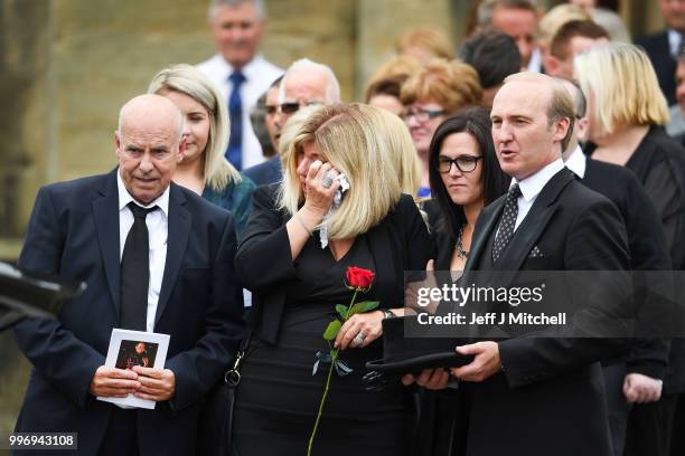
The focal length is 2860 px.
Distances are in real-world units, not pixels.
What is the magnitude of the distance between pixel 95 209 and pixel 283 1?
1328 cm

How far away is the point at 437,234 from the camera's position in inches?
513

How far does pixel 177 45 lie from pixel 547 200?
47.7 ft

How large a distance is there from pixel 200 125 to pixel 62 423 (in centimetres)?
269

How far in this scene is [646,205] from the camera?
43.4 feet

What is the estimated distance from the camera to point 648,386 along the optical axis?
13.4m

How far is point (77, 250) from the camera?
1199 cm

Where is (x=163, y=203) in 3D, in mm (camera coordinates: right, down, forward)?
(-771, -104, 12375)

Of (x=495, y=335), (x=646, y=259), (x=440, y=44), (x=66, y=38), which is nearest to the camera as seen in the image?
(x=495, y=335)

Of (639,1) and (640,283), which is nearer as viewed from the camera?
(640,283)

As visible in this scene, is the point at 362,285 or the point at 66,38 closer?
the point at 362,285

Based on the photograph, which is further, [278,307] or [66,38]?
[66,38]

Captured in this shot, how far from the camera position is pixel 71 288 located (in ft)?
28.7

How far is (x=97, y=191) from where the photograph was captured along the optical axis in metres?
12.3

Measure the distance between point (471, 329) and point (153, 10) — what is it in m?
14.5

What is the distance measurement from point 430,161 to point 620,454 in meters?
1.75

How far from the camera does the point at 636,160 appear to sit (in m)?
14.6

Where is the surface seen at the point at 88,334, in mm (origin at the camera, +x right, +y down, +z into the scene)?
(-1057, 446, 11945)

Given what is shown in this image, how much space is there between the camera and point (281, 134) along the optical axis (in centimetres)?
1437

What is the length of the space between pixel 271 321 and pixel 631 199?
209cm

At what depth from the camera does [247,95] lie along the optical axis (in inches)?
793

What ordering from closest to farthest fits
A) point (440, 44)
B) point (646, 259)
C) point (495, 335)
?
point (495, 335), point (646, 259), point (440, 44)

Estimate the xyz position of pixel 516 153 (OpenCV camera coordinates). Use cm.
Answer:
(68, -29, 1112)
